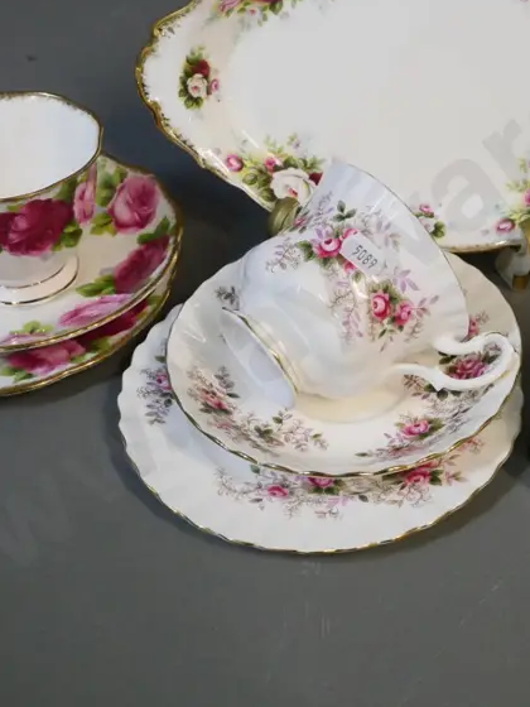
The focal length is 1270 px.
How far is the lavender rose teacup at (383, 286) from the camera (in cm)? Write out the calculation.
Edge pixels: (327, 168), (502, 376)
True size ~ 10.4 cm
Size in the image = sqrt((502 - 327)**2 + (376 - 168)**2) = 272 px
Depth = focal length * true size / size in the image = 1270 * 10.4 / 272 = 48.6 cm
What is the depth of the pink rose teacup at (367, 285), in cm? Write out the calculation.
Edge pixels: (326, 168), (503, 376)
True size ~ 10.4 cm
Size in the image = sqrt((503 - 326)**2 + (376 - 168)**2) = 273 px
Depth = focal length * true size / size in the image = 1270 * 10.4 / 273 = 48.4 cm
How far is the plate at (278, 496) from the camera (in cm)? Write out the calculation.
Edge pixels: (118, 393), (499, 471)
True size ~ 15.6 cm
Size in the image = sqrt((499 - 118)**2 + (471 - 393)**2) = 389 px
Depth = focal length * true size / size in the image = 1270 * 15.6 / 389 = 50.9 cm
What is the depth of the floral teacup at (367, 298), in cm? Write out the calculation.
Edge pixels: (224, 343), (513, 345)
True size ~ 11.0 cm
Size in the image = sqrt((513 - 224)**2 + (345 - 343)**2) = 289 px
Depth = focal length * true size / size in the image = 1270 * 11.0 / 289 = 48.3 cm
